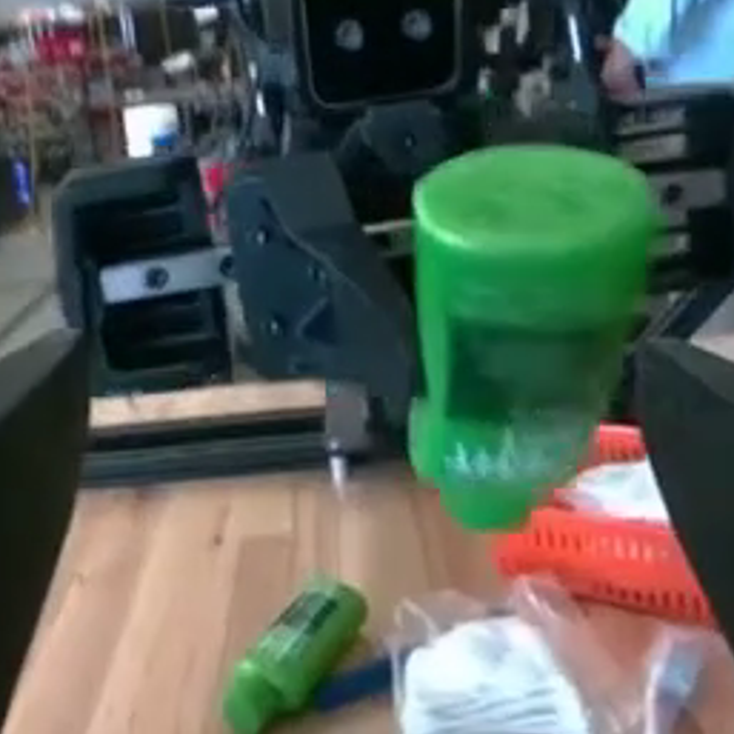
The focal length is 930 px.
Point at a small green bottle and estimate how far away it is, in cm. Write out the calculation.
Position in the image: (289, 664)
Opposite edges: (264, 636), (319, 682)
Size in the image = √((319 - 264)² + (682 - 636)²) = 72 px
Real size ≈ 3.4 cm
Depth = focal length × real size / size in the image = 930 × 3.4 / 72 = 43.9 cm
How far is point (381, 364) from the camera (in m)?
0.19
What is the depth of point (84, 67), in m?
4.97
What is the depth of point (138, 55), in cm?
500.0
